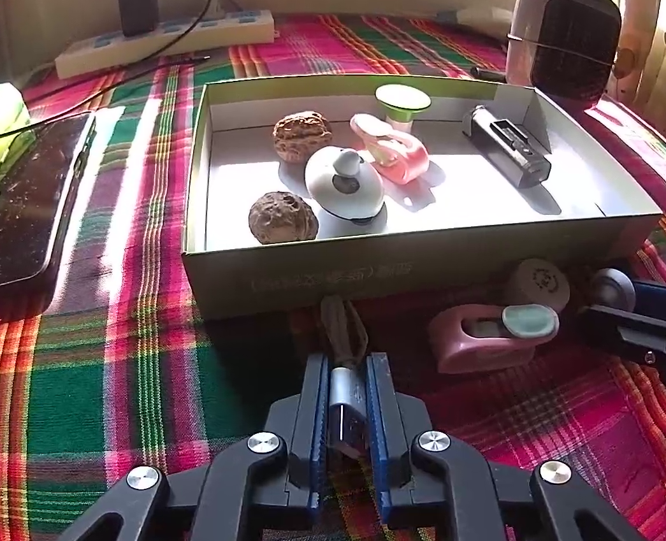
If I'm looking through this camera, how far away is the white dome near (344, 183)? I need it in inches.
6.9 in
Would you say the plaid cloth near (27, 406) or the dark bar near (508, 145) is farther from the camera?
the dark bar
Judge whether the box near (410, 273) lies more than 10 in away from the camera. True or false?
false
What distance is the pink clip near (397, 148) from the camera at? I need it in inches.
7.7 in
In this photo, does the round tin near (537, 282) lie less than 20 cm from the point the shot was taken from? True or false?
true
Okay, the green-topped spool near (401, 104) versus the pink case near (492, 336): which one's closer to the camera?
the pink case
